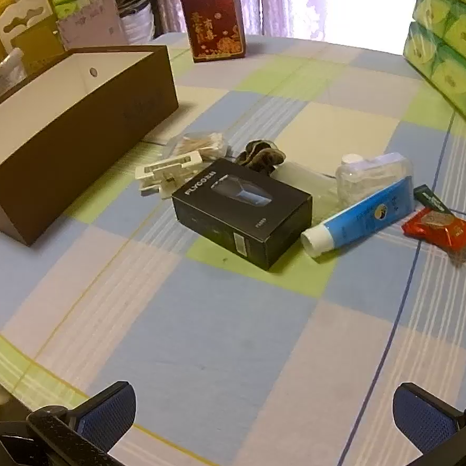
For the dark scrunchie located at [261, 154] to get to the blue tube located at [358, 220], it must be dragged across the image to the right.
Considering only the image's vertical axis, the way the red packet located at [442, 230] lies from the red gift bag located at [213, 25] is down.
The answer for where the red packet located at [442, 230] is vertically in the image relative to the dark scrunchie located at [261, 154] is down.
Relative to the red gift bag located at [213, 25], the red packet located at [442, 230] in camera depth is closer.
toward the empty brown box located at [56, 149], the camera-relative depth direction for the red gift bag located at [213, 25]: closer
the depth move for the black shaver box located at [245, 212] to reach the red gift bag located at [213, 25], relative to the camera, is farther
